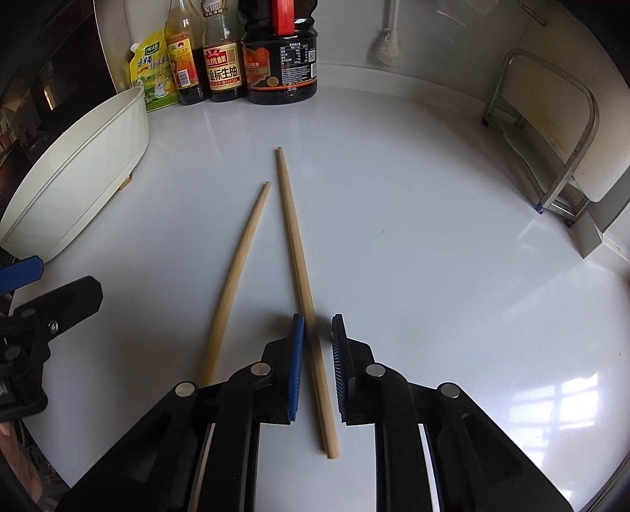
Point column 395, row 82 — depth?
Estimated at 11.2 in.
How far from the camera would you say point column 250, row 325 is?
Around 5.1 in.
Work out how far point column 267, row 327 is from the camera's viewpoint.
Close to 5.1 in.
